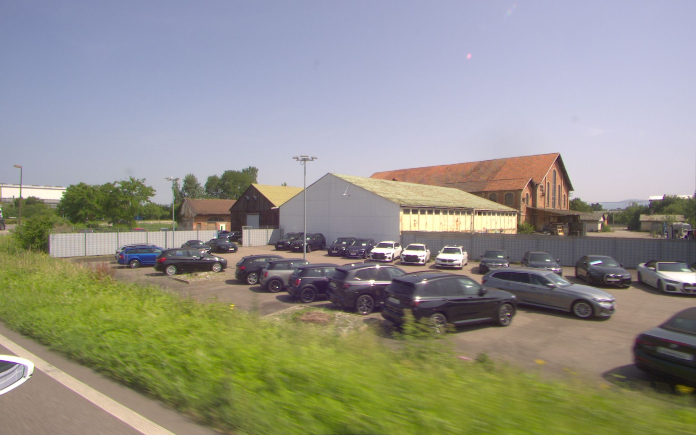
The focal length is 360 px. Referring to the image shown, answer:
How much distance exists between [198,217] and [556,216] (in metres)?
59.6

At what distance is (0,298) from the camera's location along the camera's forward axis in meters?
6.72

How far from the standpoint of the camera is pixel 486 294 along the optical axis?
1092 cm

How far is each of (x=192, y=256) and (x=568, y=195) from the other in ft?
236

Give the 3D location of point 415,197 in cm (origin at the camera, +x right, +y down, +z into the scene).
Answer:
(748, -285, 3990)

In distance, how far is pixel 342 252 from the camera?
1277 inches

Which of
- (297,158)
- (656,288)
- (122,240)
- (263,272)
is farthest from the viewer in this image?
(122,240)

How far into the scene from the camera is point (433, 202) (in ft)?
132

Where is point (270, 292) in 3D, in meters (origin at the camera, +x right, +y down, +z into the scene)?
(-3.64, 3.08, 16.64)

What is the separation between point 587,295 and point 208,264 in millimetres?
20115

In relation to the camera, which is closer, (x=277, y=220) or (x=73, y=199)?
(x=277, y=220)

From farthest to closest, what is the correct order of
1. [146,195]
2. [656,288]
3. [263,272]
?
[146,195], [656,288], [263,272]

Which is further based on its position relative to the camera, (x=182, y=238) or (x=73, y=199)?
(x=73, y=199)

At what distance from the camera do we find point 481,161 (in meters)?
74.2

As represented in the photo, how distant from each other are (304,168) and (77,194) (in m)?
47.4

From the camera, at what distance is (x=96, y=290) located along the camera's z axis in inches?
312

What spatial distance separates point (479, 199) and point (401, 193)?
19550mm

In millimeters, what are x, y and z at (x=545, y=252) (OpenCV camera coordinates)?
(12533, 1755, 22643)

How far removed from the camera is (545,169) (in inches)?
2390

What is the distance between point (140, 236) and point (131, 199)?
30.2 m

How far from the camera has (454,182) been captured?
70.6m

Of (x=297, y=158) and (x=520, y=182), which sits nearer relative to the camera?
(x=297, y=158)

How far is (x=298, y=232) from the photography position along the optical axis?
45320 millimetres
